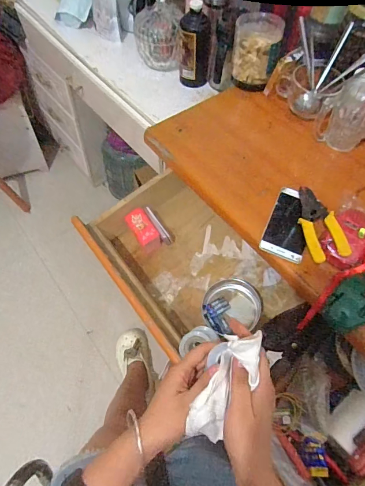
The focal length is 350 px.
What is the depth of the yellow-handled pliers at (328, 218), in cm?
57.9
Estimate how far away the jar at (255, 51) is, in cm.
74.7
